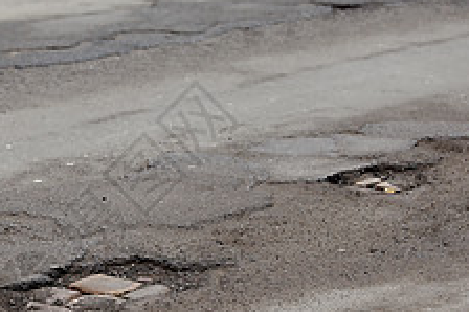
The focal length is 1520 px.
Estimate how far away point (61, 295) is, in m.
6.625
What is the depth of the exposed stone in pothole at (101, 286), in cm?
675.0
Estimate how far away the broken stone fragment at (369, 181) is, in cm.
824.2
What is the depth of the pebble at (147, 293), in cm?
668.4
